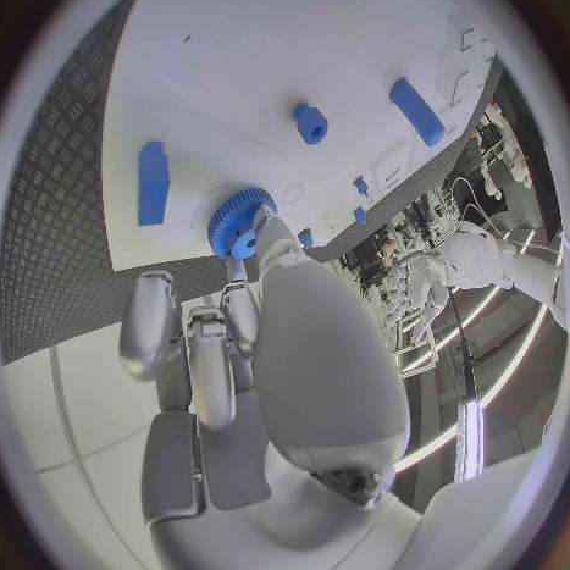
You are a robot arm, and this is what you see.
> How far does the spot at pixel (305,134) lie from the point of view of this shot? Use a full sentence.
The spot at pixel (305,134) sits 2.5 in from the camera.
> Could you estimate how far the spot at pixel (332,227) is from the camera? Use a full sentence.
From the lens, the spot at pixel (332,227) is about 12.2 in away.
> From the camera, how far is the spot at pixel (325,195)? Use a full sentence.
The range from the camera to the spot at pixel (325,195) is 7.3 in.
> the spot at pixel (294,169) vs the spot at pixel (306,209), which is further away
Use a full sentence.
From the camera's viewpoint, the farther of the spot at pixel (294,169) and the spot at pixel (306,209) is the spot at pixel (306,209).
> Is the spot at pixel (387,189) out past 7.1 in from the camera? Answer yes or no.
yes
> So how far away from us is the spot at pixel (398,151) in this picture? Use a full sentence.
The spot at pixel (398,151) sits 5.8 in from the camera.
